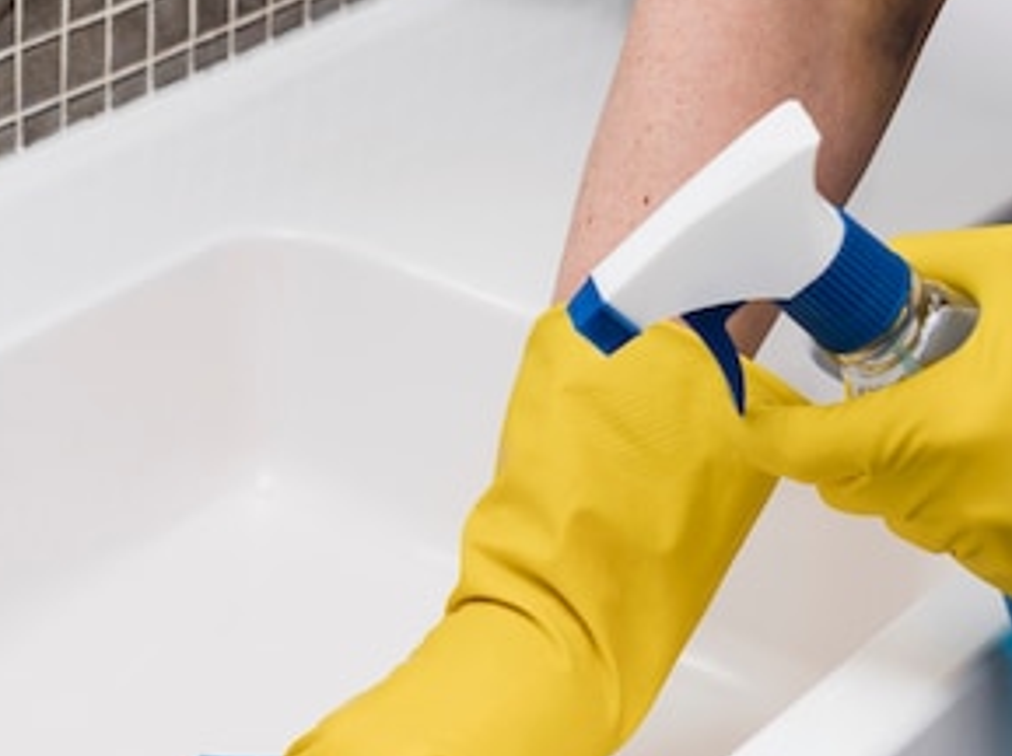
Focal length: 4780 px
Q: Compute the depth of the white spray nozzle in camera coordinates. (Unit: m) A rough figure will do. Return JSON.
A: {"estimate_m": 1.3}
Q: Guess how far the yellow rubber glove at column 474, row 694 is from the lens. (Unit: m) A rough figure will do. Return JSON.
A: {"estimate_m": 1.6}
